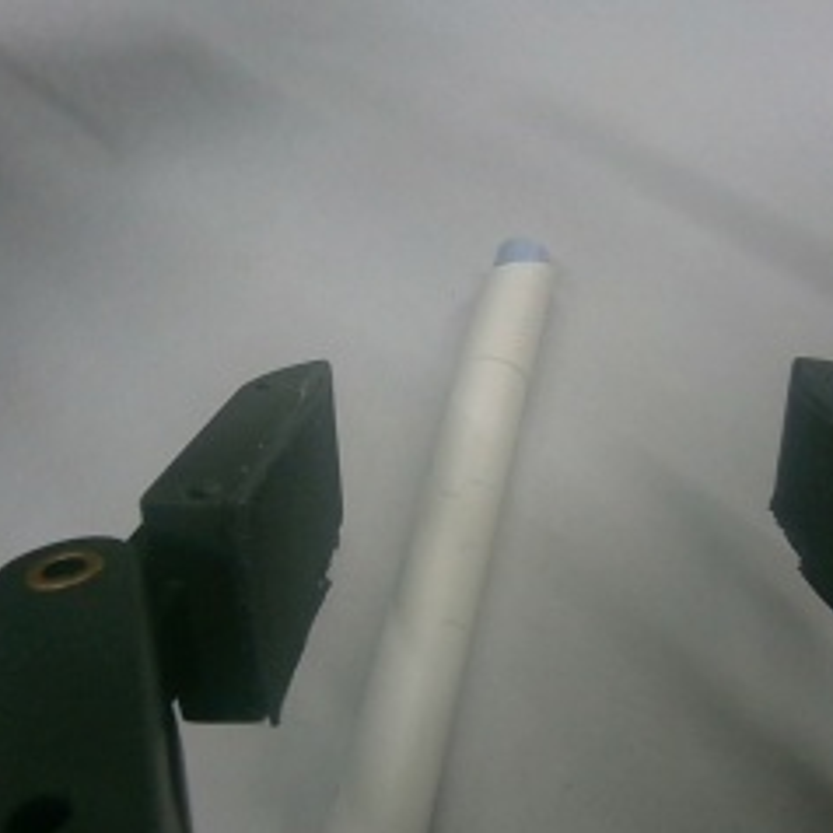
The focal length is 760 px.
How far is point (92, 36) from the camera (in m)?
0.199
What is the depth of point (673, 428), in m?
0.129
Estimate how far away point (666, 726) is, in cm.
10.5
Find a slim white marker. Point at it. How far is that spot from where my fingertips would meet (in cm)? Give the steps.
Where the fingertips would meet: at (566, 464), depth ~ 11.2 cm
Slim white marker: at (386, 796), depth ~ 9.3 cm
Forward = object depth - fingertip depth = 9.3 - 11.2 = -1.9 cm
Right of the fingertips ~ -2.4 cm
Down from the fingertips ~ 4.0 cm
Straight-line distance = sqrt(forward**2 + right**2 + down**2) = sqrt((-1.9)**2 + (-2.4)**2 + 4.0**2) = 5.0 cm
